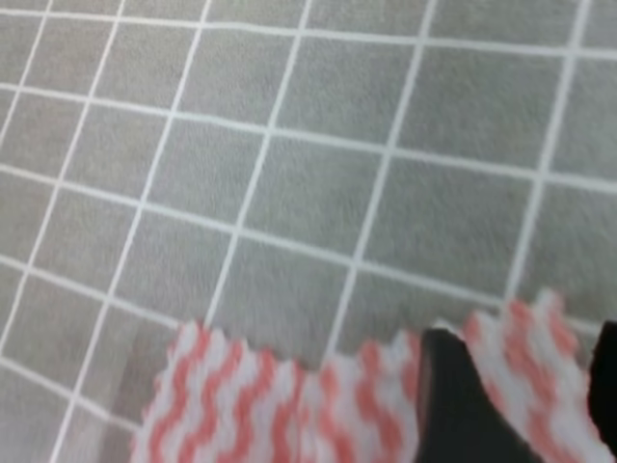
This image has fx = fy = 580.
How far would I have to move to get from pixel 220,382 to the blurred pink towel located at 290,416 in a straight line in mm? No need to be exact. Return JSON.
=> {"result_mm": 28}
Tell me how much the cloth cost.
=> The photo can't show what the cloth cost.
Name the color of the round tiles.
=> The tiles are four-sided, not round, and they're grey.
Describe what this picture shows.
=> A blurry close-up shows a red-and-white striped cloth on a grey tiled surface with pale grid lines, with dark gripper fingers at the lower right.
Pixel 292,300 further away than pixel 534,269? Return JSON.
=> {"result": true}
